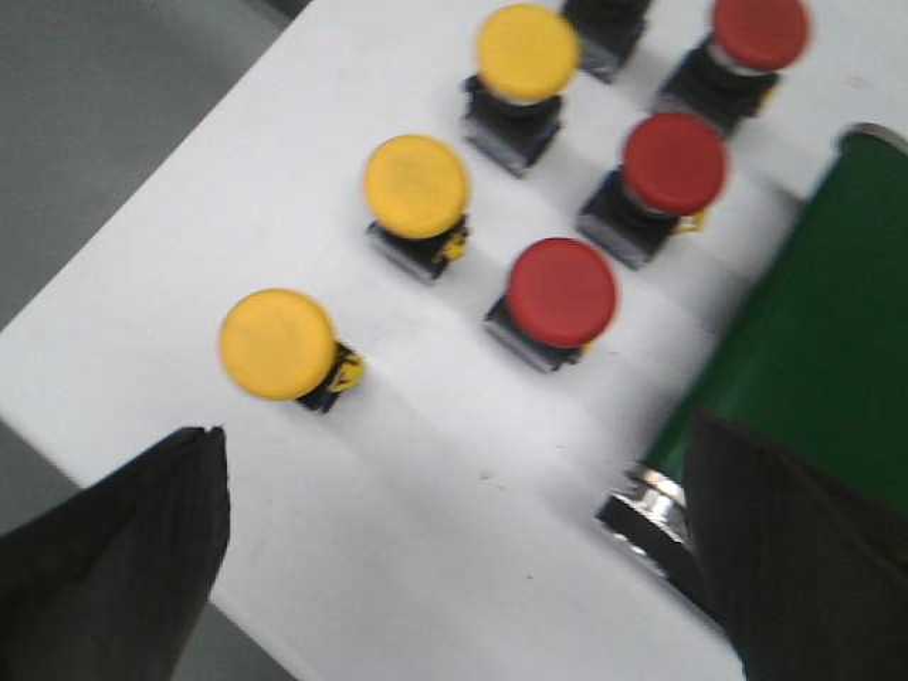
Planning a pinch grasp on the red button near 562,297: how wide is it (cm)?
3.7 centimeters

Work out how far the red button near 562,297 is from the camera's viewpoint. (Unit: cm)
23.2 centimeters

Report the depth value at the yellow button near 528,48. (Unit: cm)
25.2 centimeters

